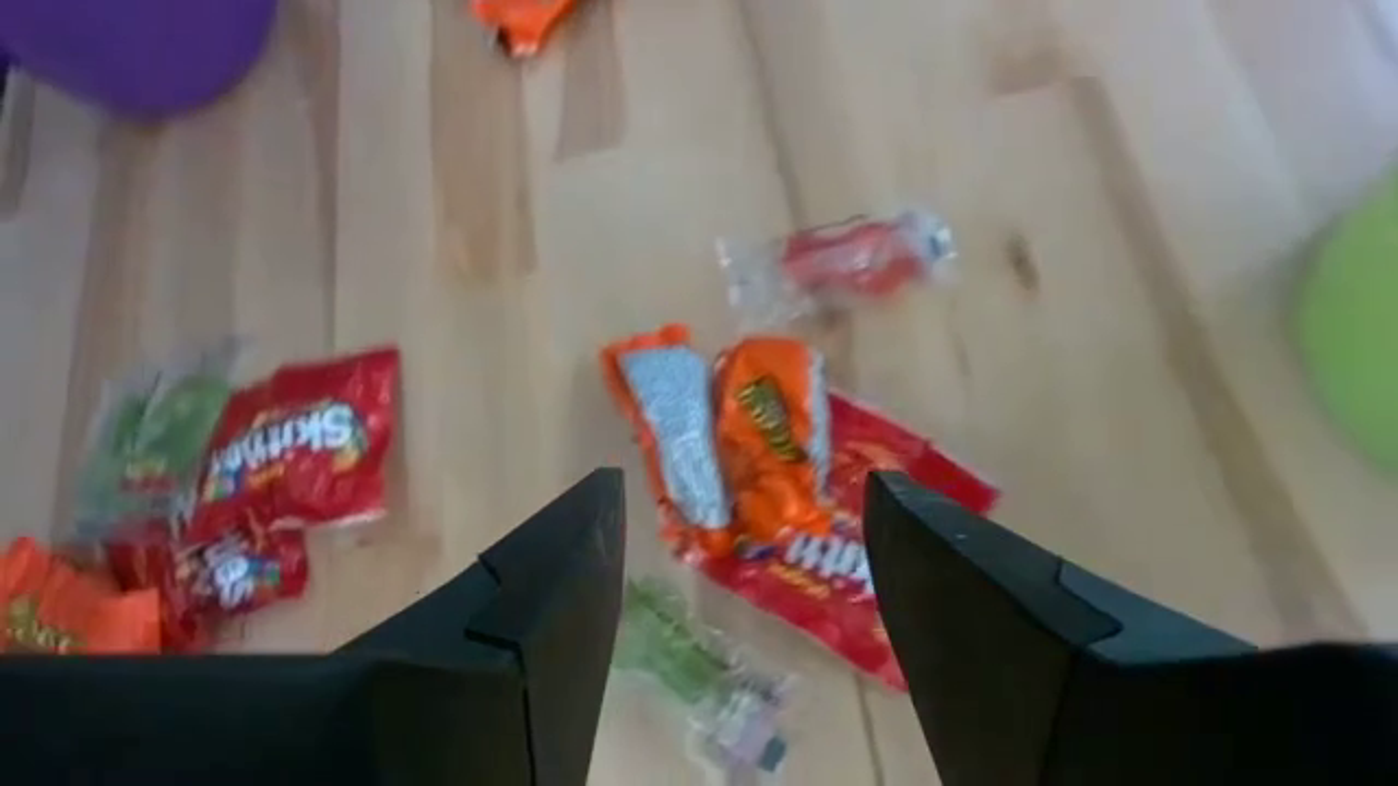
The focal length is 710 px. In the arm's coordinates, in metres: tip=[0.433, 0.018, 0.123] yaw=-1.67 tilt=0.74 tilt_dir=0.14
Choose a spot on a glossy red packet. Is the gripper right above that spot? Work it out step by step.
Glossy red packet: at (802, 581)
Where the gripper would land: (811, 580)
Error right in the picture ≈ -0.002 m
Error up in the picture ≈ 0.000 m
Picture right, in the arm's axes = (cos(yaw), sin(yaw)) = (cos(-1.67), sin(-1.67)) = (-0.099, -0.995)
Picture up, in the arm's axes = (-sin(yaw), cos(yaw)) = (0.995, -0.099)
Move = error right × picture right + error up × picture up = -0.002 × (-0.099, -0.995) + 0.000 × (0.995, -0.099) = (0.000, 0.002) m
Target = tip + move = (0.433, 0.018) + (0.000, 0.002) = (0.433, 0.020) m
Distance to move = √(0.000² + 0.002²) = 0.002 m
Lined up (within 0.02 m)? 0.002 < 0.02, so yes
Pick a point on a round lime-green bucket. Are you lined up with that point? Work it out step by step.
Round lime-green bucket: at (1346, 308)
Where the gripper would land: (811, 580)
Error right in the picture ≈ 0.153 m
Error up in the picture ≈ 0.067 m
Picture right, in the arm's axes = (cos(yaw), sin(yaw)) = (cos(-1.67), sin(-1.67)) = (-0.099, -0.995)
Picture up, in the arm's axes = (-sin(yaw), cos(yaw)) = (0.995, -0.099)
Move = error right × picture right + error up × picture up = 0.153 × (-0.099, -0.995) + 0.067 × (0.995, -0.099) = (0.052, -0.159) m
Target = tip + move = (0.433, 0.018) + (0.052, -0.159) = (0.485, -0.141) m
Distance to move = √(0.052² + (-0.159)²) = 0.167 m
Lined up (within 0.02 m)? 0.167 ≥ 0.02, so no
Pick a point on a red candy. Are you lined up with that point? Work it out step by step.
Red candy: at (302, 435)
Where the gripper would land: (811, 580)
Error right in the picture ≈ -0.177 m
Error up in the picture ≈ 0.052 m
Picture right, in the arm's axes = (cos(yaw), sin(yaw)) = (cos(-1.67), sin(-1.67)) = (-0.099, -0.995)
Picture up, in the arm's axes = (-sin(yaw), cos(yaw)) = (0.995, -0.099)
Move = error right × picture right + error up × picture up = -0.177 × (-0.099, -0.995) + 0.052 × (0.995, -0.099) = (0.069, 0.171) m
Target = tip + move = (0.433, 0.018) + (0.069, 0.171) = (0.502, 0.189) m
Distance to move = √(0.069² + 0.171²) = 0.184 m
Lined up (within 0.02 m)? 0.184 ≥ 0.02, so no
